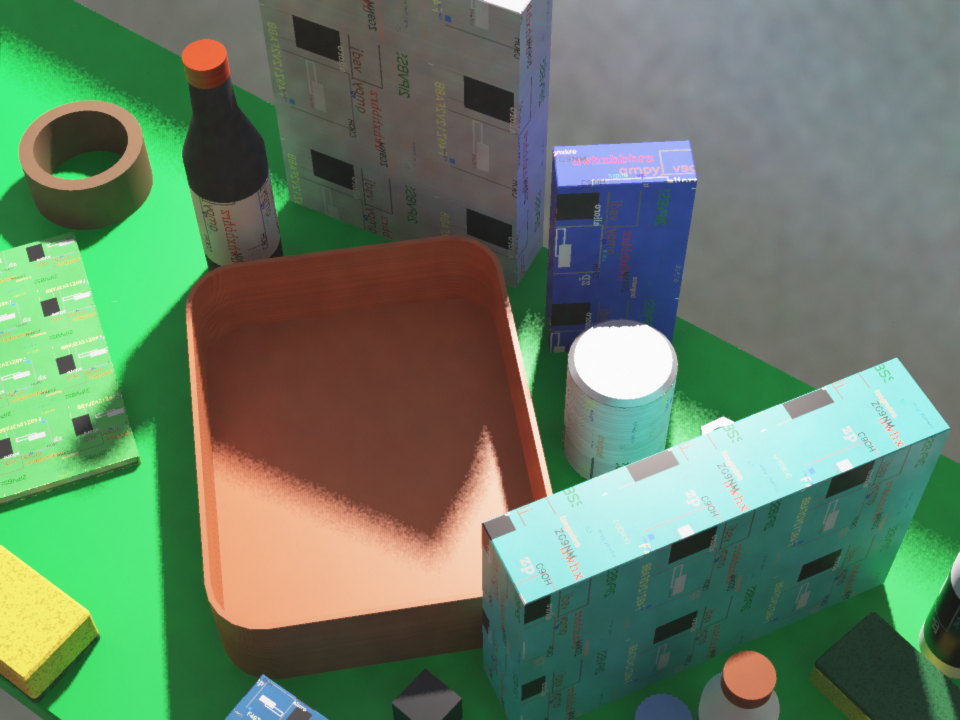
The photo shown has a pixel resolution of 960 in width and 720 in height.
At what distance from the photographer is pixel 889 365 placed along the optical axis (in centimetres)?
94.3

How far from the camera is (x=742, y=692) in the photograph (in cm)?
88.0

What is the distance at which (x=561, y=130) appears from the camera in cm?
147.0

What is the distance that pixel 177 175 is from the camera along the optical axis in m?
1.30

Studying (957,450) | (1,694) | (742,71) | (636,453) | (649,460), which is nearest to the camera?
(649,460)

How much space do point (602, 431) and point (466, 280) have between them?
0.649 ft

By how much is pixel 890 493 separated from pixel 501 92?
14.58 inches

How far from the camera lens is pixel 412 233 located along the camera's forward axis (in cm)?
123.5

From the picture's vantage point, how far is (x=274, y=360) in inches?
46.62

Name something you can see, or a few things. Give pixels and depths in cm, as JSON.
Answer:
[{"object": "box", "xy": [617, 236], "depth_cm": 108.2}, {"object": "bin", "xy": [356, 450], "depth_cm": 113.6}]

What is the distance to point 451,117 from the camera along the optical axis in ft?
3.63

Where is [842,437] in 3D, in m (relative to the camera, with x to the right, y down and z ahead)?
(0.212, 0.045, 0.913)

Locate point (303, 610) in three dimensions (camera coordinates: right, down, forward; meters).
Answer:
(-0.120, 0.170, 1.061)

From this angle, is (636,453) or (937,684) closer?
(937,684)

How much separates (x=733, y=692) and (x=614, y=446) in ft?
0.78

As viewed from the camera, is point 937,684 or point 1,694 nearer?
point 937,684

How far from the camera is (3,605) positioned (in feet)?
3.37

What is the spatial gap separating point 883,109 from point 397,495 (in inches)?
19.07
